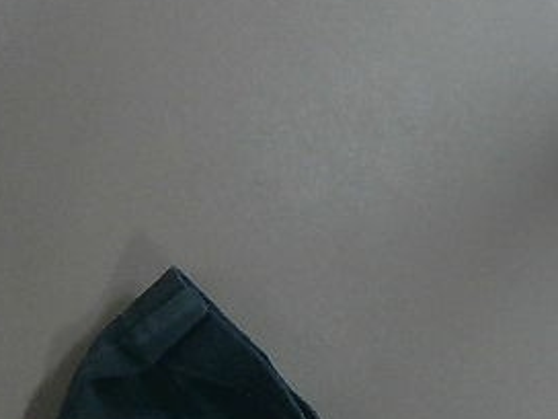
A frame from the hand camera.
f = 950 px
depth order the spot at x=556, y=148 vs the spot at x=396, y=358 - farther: the spot at x=556, y=148
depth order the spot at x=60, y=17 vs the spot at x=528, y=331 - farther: the spot at x=528, y=331
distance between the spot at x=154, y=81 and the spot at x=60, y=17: 1.5 inches
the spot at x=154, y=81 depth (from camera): 13.1 inches
